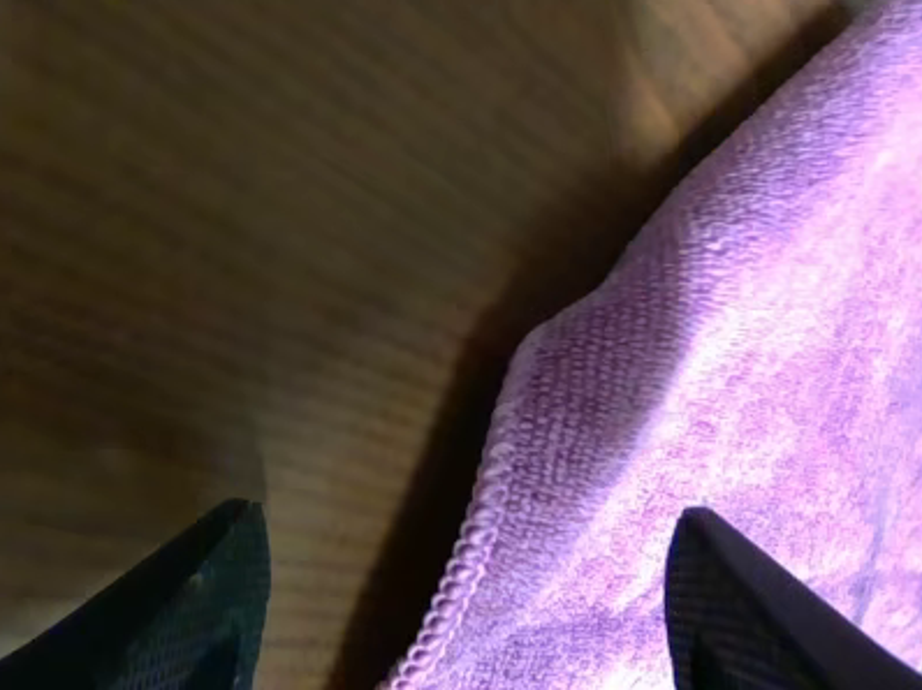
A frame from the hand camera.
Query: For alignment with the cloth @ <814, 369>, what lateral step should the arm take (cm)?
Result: The TCP must translate sideways to align with the cloth @ <814, 369>, by 8.6 cm right.
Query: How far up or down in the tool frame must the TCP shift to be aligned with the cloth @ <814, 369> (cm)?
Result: The gripper's vertical error to the cloth @ <814, 369>, expressed in its own frame, is 2.9 cm down.
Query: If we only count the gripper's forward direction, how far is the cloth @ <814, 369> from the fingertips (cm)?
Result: Along the gripper's pointing direction, the cloth @ <814, 369> lies ahead of the fingertips by 8.3 cm.
